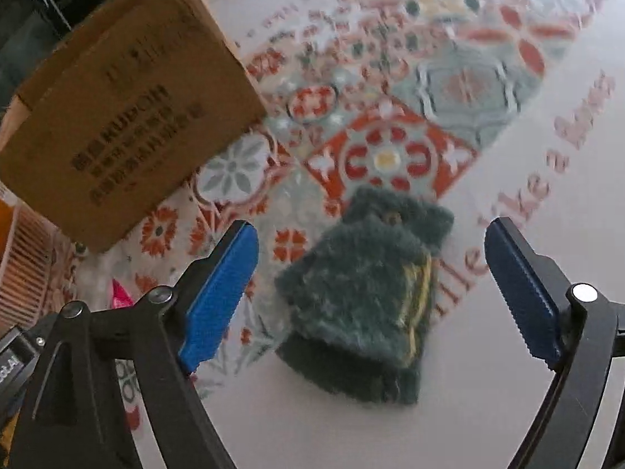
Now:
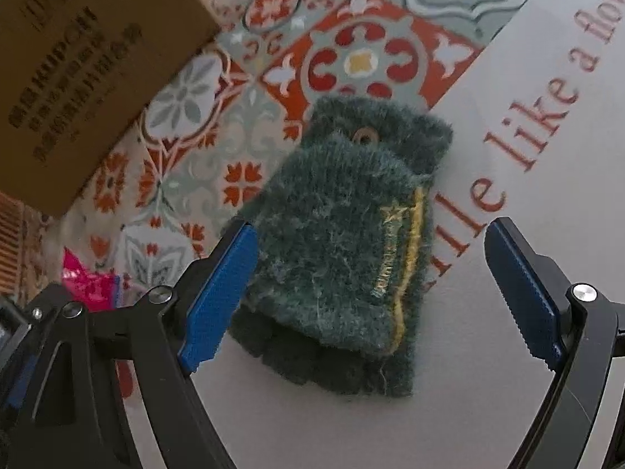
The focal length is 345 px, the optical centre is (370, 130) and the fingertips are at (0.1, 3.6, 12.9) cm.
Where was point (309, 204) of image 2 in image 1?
[352, 264]
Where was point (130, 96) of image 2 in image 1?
[185, 161]
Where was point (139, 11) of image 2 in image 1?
[203, 93]
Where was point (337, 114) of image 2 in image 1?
[371, 201]
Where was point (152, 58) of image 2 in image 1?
[208, 132]
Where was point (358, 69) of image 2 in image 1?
[384, 165]
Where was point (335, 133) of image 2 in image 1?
[370, 215]
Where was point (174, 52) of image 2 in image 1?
[226, 129]
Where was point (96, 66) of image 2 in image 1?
[161, 133]
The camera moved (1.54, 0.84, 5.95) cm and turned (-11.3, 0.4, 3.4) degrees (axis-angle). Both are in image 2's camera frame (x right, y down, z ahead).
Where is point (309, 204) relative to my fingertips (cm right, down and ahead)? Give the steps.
In image 1: (352, 264)
Lens distortion: small
With the camera's turn undone = (352, 264) rotated by (11.3, -0.4, -3.4) degrees = (356, 191)
Shift in x = 356 - 309 = 47 px
Pixels from centre = 356 - 370 = -14 px
Depth = (focal length * move right - pixels from centre * move ahead) / shift = (345 * 1.54 - (-14) * 5.95) / 47 = (531.3 - (-83.3)) / 47 = 614.6 / 47 = 13.1 cm
Right of the camera = (x - centre x) * depth / focal length = (309 - 370) * 13.1 / 345 = -2.3 cm
Down from the camera = (y - centre y) * depth / focal length = (204 - 130) * 13.1 / 345 = 2.8 cm
From the fingertips = (right, down, depth) - fingertips = (-2.3, 2.8, 13.1) - (0.1, 3.6, 12.9) = (-2.4, -0.8, 0.2) cm
Would closing now pinch that exact spot? maybe
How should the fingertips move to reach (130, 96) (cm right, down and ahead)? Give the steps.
In image 1: (185, 161)
Lens distortion: too large to triangulate
Depth by eye ≈ 21.0 cm
Right of the camera ≈ -17.9 cm
Down from the camera ≈ -2.5 cm
From the fingertips = (right, down, depth) - fingertips = (-17.9, -2.5, 21.0) - (0.1, 3.6, 12.9) = (-18.0, -6.1, 8.1) cm
Would closing now pinch that exact spot? no
